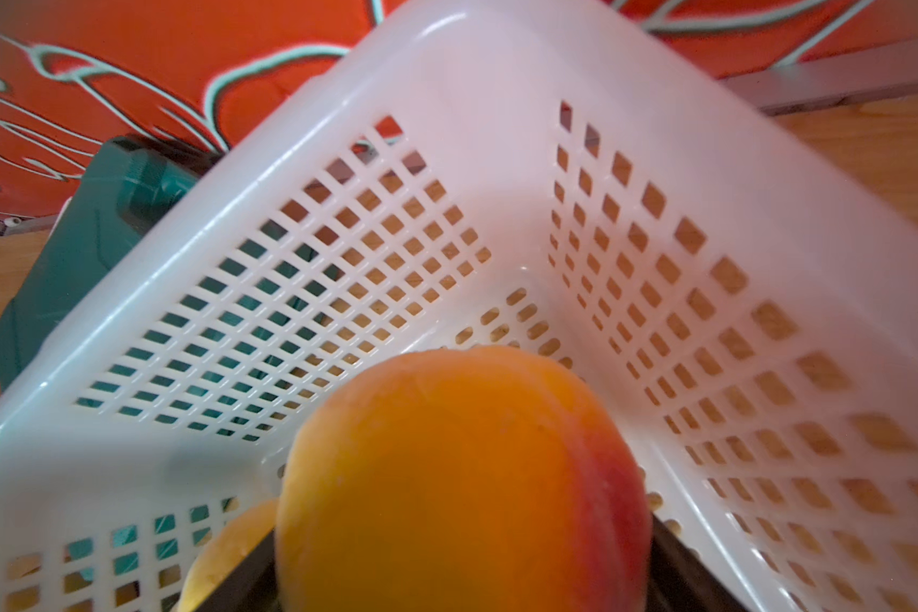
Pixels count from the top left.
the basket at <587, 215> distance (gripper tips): 0.109 metres
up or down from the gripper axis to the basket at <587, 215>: up
